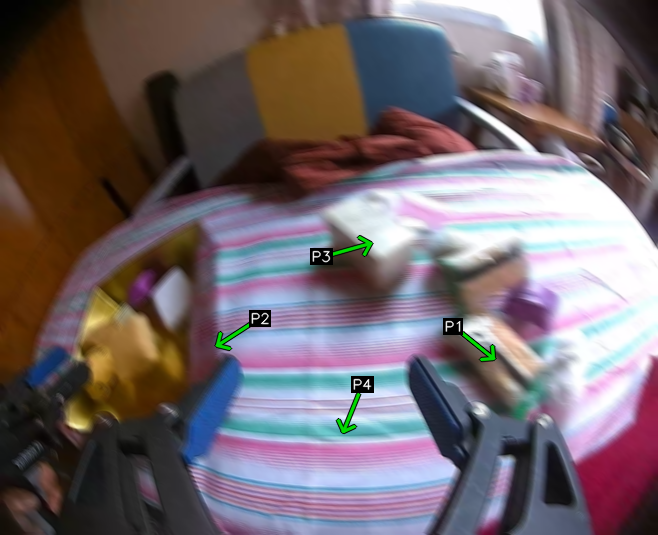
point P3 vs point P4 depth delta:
5 centimeters
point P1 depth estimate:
17 centimeters
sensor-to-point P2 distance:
26 centimeters
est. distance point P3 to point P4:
17 centimeters
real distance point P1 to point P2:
27 centimeters
